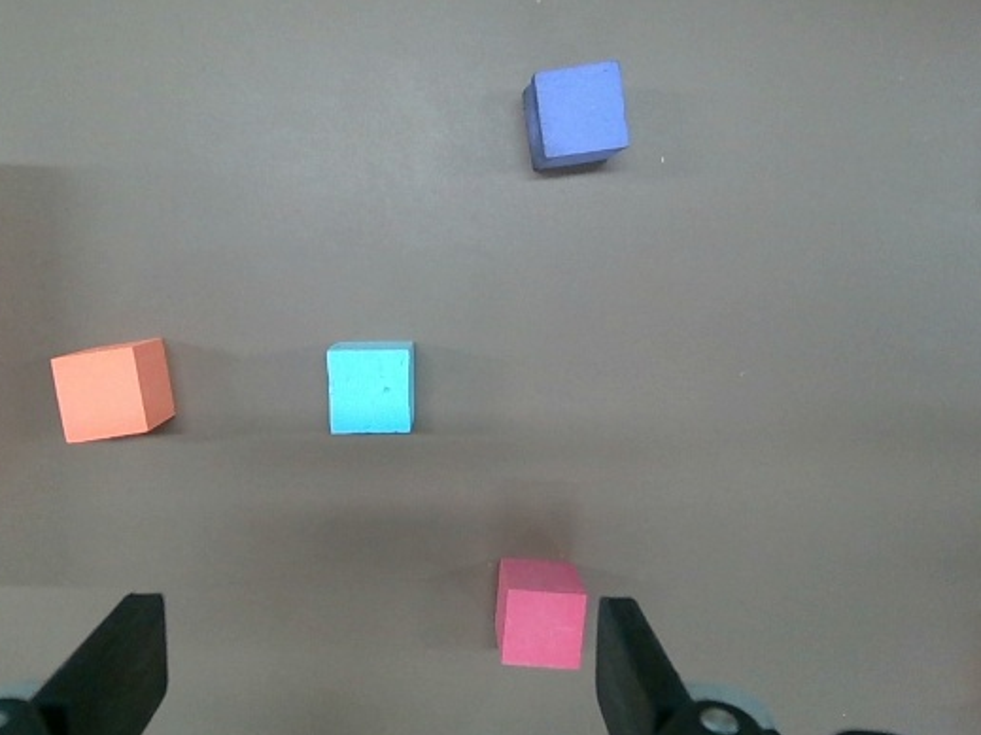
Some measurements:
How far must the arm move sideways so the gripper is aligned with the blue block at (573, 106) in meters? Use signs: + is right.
0.107
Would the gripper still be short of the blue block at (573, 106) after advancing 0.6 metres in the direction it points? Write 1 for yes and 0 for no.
0
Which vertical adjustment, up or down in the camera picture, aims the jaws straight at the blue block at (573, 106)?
up
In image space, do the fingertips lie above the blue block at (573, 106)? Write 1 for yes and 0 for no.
0
